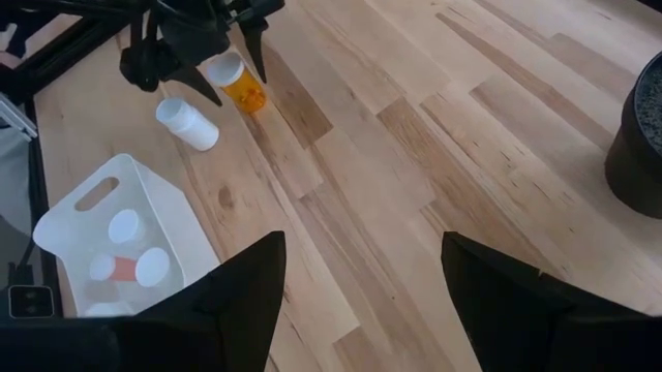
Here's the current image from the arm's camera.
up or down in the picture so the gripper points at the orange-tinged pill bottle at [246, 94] Up
